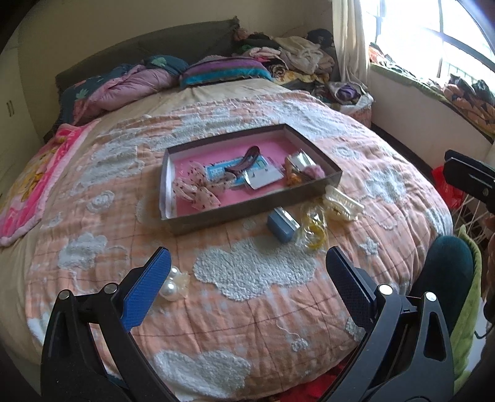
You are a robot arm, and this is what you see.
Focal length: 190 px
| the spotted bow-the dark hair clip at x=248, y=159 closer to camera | The spotted bow. |
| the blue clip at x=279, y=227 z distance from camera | 253 mm. |
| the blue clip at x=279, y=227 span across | 50 mm. |
